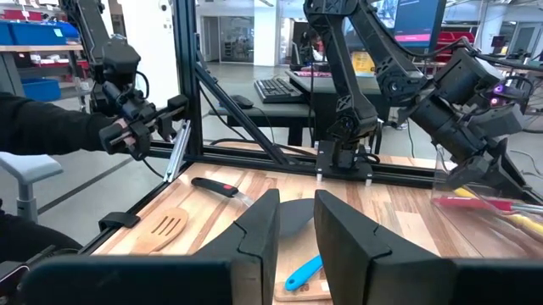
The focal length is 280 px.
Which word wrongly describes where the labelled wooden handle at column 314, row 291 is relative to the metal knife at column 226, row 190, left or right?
left
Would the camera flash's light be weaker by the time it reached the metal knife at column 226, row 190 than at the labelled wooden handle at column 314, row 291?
yes
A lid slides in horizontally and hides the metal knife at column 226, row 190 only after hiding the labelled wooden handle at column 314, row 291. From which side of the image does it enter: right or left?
right
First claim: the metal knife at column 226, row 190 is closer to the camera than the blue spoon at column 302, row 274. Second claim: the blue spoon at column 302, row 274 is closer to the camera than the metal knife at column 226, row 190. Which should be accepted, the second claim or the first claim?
the second claim
